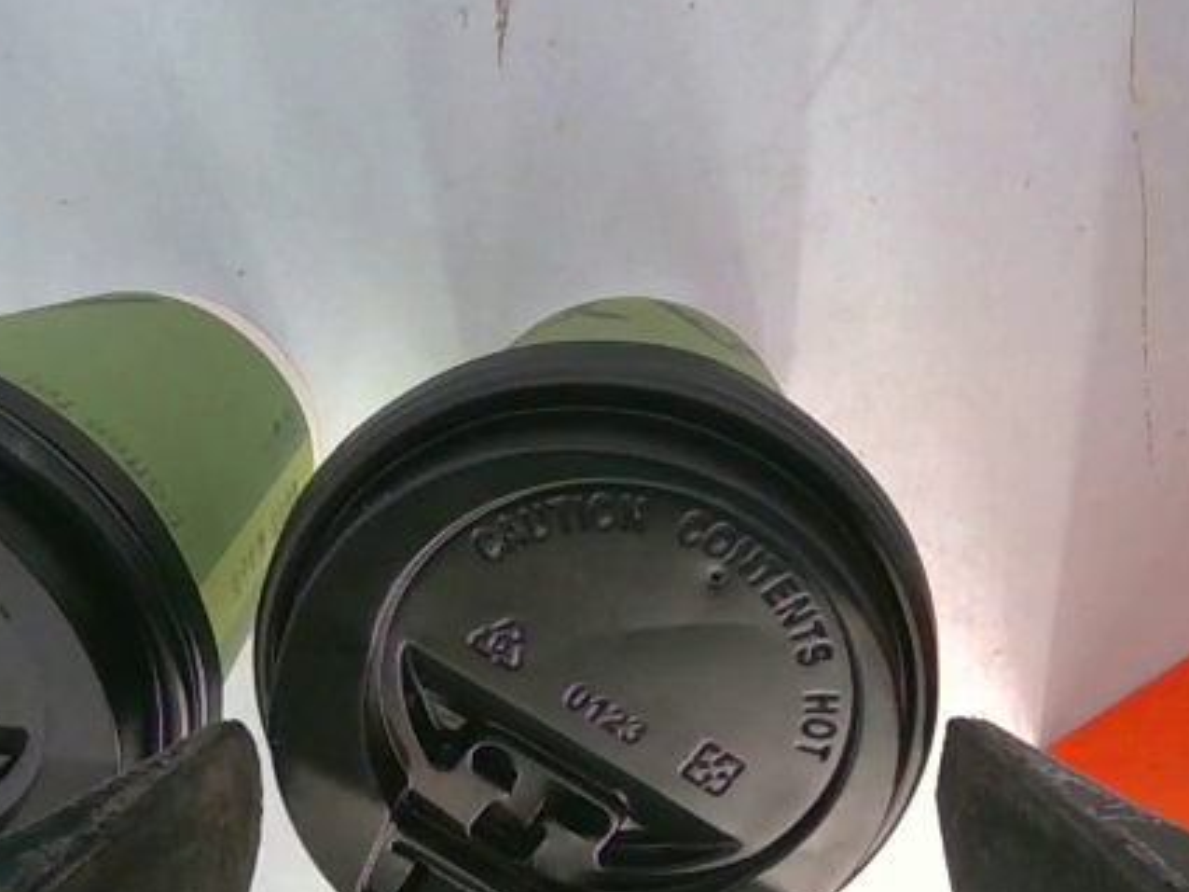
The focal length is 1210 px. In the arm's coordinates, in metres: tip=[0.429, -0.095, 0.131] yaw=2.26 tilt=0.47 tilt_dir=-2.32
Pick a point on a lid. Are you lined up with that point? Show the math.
Lid: pixel (600, 610)
Going straight down, the gripper lands at: (597, 742)
Error right in the picture ≈ 0.000 m
Error up in the picture ≈ 0.021 m
Picture right, in the arm's axes = (cos(yaw), sin(yaw)) = (cos(2.26), sin(2.26)) = (-0.636, 0.772)
Picture up, in the arm's axes = (-sin(yaw), cos(yaw)) = (-0.772, -0.636)
Move = error right × picture right + error up × picture up = 0.000 × (-0.636, 0.772) + 0.021 × (-0.772, -0.636) = (-0.016, -0.013) m
Goal = tip + move = (0.429, -0.095) + (-0.016, -0.013) = (0.413, -0.108) m
Length of the move = √((-0.016)² + (-0.013)²) = 0.021 m
Lined up (within 0.02 m)? 0.021 ≥ 0.02, so no
